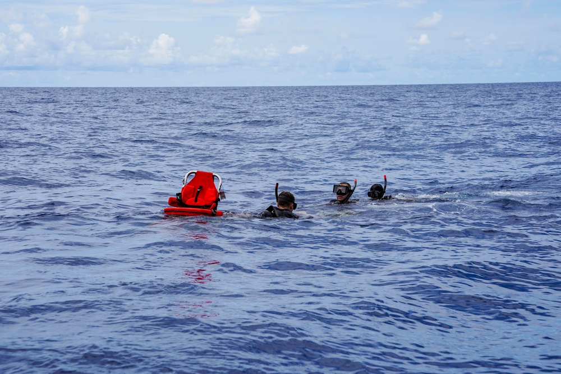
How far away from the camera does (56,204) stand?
13414 millimetres

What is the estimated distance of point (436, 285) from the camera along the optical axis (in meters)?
7.73

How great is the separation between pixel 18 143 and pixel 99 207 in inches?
579

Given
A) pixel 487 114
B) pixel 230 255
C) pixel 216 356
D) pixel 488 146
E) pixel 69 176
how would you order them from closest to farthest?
1. pixel 216 356
2. pixel 230 255
3. pixel 69 176
4. pixel 488 146
5. pixel 487 114

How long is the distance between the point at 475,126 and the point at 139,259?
31.3 m

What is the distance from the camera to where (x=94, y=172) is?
19.0 m

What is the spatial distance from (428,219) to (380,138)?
18.1 meters

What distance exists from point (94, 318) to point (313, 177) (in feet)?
43.6

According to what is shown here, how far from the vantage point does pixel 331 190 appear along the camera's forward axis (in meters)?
16.7

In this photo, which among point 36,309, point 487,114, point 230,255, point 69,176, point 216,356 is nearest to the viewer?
point 216,356

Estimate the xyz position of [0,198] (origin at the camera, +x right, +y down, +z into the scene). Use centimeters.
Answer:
(-707, 30, 1411)

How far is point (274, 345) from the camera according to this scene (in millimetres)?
5711

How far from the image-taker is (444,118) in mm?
43188

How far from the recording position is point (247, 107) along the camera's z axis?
63.0 metres

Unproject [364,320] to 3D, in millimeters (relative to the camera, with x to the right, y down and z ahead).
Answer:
(968, 1530, 6406)

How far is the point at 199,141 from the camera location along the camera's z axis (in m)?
29.6

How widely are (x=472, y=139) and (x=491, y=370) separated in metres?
25.1

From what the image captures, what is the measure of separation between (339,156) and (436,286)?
1664 centimetres

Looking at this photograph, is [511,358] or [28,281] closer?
[511,358]

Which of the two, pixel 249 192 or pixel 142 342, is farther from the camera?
pixel 249 192

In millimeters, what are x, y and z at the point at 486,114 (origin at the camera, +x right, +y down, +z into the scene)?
(17000, -5984, 46219)

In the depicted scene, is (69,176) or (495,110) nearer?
(69,176)

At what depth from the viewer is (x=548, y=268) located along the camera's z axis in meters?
8.50
